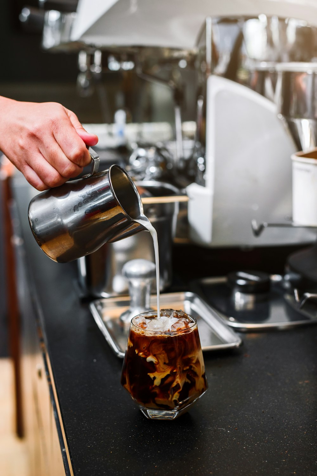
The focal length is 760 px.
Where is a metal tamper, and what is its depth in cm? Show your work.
Position in the image: (138, 287)
Endpoints: (128, 324), (142, 259)
Apparent size = √((142 − 128)² + (324 − 259)²) = 66 px
Actual size ≈ 8.3 cm
Depth = focal length × actual size / apparent size = 760 × 8.3 / 66 = 95.6 cm
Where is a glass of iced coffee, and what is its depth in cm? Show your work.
Position in the image: (164, 364)
Endpoints: (162, 309), (166, 419)
Apparent size = √((166 − 162)² + (419 − 309)²) = 110 px
Actual size ≈ 10.5 cm
Depth = focal length × actual size / apparent size = 760 × 10.5 / 110 = 72.5 cm
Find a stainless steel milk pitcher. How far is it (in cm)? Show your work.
Position in the image: (86, 212)
Endpoints: (35, 236), (136, 189)
Apparent size = √((136 − 35)² + (236 − 189)²) = 111 px
Actual size ≈ 11.6 cm
Depth = focal length × actual size / apparent size = 760 × 11.6 / 111 = 79.4 cm
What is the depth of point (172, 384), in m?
0.73
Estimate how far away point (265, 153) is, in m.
1.09
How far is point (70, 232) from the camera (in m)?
0.79
